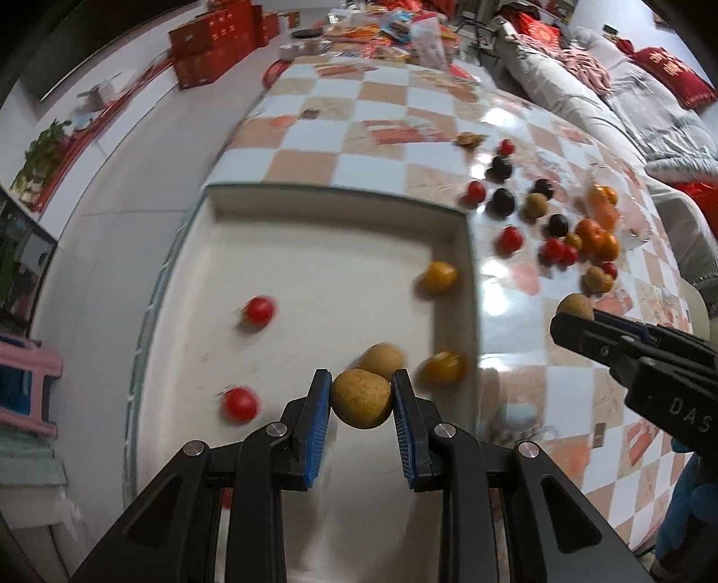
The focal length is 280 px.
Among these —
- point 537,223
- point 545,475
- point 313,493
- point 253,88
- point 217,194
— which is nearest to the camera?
point 545,475

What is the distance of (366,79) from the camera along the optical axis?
30.9cm

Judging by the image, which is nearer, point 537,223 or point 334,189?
point 334,189

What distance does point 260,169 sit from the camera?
9.23 inches

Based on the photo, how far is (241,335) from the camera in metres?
0.177

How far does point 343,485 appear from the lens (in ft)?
0.488

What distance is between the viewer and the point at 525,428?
0.560 feet

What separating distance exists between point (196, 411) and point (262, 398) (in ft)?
0.170

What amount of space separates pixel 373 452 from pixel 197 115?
5.854ft

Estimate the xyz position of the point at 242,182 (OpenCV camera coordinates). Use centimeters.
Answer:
(-9.2, -9.5, 18.3)

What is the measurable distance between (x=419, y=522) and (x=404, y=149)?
0.333 metres

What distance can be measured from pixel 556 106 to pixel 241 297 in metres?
1.618

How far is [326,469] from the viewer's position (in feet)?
0.498

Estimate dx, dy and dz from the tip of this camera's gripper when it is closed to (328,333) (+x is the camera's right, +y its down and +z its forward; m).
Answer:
(-0.022, -0.017, 0.052)

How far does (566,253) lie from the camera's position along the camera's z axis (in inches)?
8.37

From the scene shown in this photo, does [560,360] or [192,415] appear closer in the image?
[192,415]

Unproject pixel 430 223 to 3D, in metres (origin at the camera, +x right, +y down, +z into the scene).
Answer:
(0.054, -0.065, 0.206)

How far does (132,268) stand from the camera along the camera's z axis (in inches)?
30.43

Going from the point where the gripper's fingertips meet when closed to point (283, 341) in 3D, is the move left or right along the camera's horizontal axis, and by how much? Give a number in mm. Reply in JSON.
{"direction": "left", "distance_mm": 52}

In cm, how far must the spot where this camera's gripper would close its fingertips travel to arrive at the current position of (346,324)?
6.1

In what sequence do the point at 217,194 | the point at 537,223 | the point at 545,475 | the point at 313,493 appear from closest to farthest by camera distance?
the point at 545,475 < the point at 313,493 < the point at 217,194 < the point at 537,223

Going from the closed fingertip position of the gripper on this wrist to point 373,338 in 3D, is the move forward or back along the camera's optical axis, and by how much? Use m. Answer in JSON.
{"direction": "forward", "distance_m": 0.053}

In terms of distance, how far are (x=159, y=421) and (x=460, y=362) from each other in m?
0.213

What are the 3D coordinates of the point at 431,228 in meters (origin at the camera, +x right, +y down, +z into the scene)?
(0.056, -0.062, 0.210)

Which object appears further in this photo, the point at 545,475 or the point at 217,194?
the point at 217,194

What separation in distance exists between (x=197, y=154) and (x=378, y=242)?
4.170 ft

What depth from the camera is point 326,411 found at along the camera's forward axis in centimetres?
9.9
